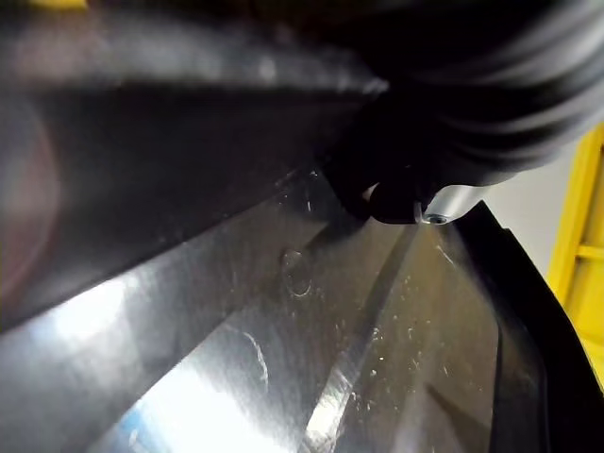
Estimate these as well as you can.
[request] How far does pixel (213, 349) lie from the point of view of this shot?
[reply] approximately 6.2 cm
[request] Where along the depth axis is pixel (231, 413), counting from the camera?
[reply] approximately 5.9 cm
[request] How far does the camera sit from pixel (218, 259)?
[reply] approximately 6.7 cm
